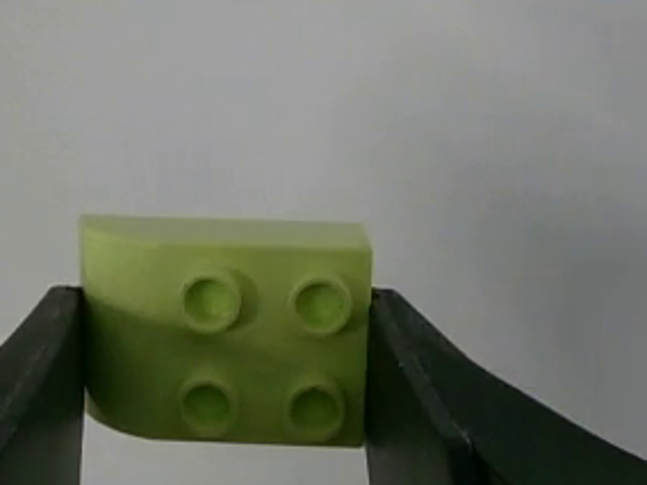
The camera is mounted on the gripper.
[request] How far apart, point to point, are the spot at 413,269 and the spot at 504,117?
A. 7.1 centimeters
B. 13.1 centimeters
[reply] A
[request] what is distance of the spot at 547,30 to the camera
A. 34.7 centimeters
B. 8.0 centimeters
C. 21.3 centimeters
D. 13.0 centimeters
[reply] A
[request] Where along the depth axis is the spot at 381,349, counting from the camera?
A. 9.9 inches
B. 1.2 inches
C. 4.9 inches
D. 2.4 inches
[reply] C
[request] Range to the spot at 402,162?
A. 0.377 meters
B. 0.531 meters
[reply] A
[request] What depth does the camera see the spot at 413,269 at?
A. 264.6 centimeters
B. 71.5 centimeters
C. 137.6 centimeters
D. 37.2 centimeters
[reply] D
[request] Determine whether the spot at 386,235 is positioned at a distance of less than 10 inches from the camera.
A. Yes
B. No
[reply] B
